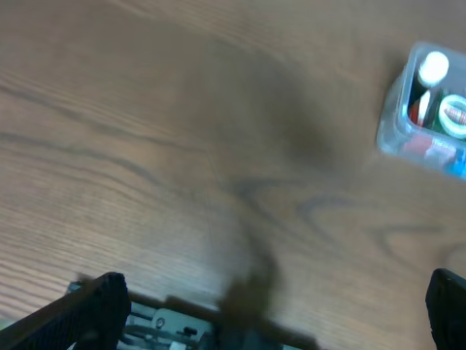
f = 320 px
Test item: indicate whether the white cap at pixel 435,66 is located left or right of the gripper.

My answer: right.

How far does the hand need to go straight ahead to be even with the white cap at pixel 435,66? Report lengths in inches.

13.5 in more.

